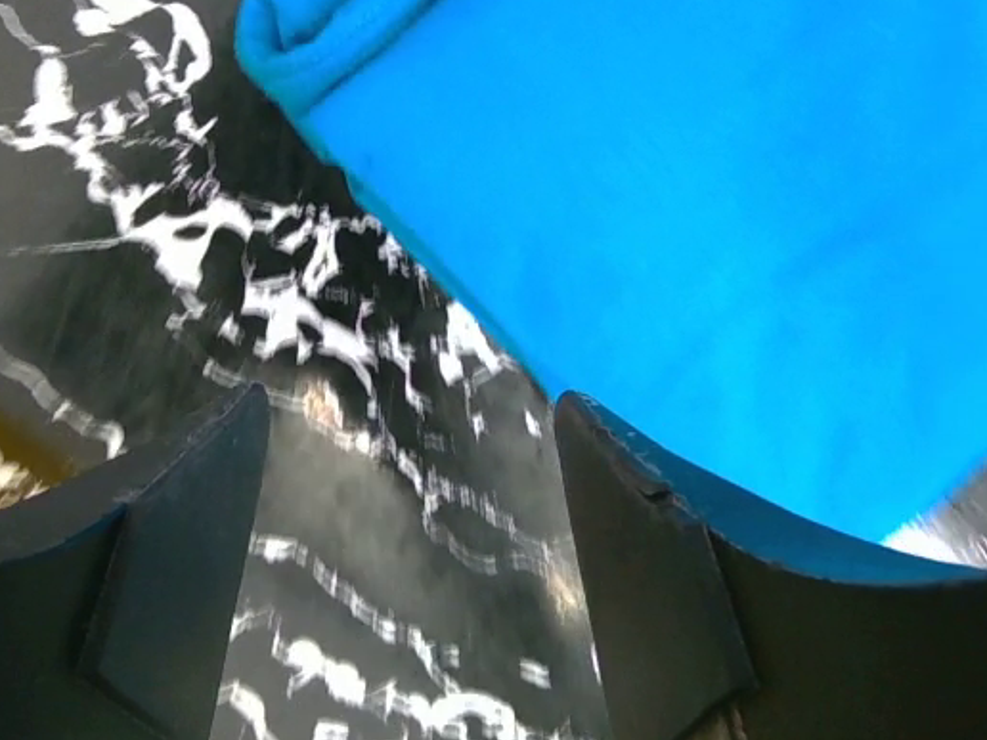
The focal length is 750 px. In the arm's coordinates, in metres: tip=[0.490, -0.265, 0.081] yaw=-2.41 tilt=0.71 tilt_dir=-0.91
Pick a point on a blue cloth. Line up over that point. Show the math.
Blue cloth: at (681, 104)
Spot straight below the gripper: (398, 340)
Gap right in the picture ≈ 0.066 m
Gap up in the picture ≈ 0.064 m
Picture right, in the arm's axes = (cos(yaw), sin(yaw)) = (cos(-2.41), sin(-2.41)) = (-0.744, -0.668)
Picture up, in the arm's axes = (-sin(yaw), cos(yaw)) = (0.668, -0.744)
Move = gap right × picture right + gap up × picture up = 0.066 × (-0.744, -0.668) + 0.064 × (0.668, -0.744) = (-0.006, -0.092) m
Target = tip + move = (0.490, -0.265) + (-0.006, -0.092) = (0.484, -0.357) m
Distance to move = √((-0.006)² + (-0.092)²) = 0.092 m
Lined up already (within 0.02 m)? 0.092 ≥ 0.02, so no
